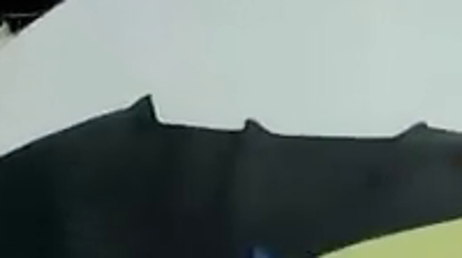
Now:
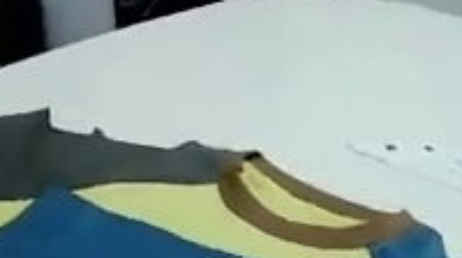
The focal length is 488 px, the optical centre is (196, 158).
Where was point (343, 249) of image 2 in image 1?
out of view
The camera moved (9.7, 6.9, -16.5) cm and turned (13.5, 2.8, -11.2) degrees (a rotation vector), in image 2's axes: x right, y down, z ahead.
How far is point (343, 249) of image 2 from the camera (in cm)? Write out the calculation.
In image 1: out of view, so can't triangulate
Depth ≈ 26.9 cm
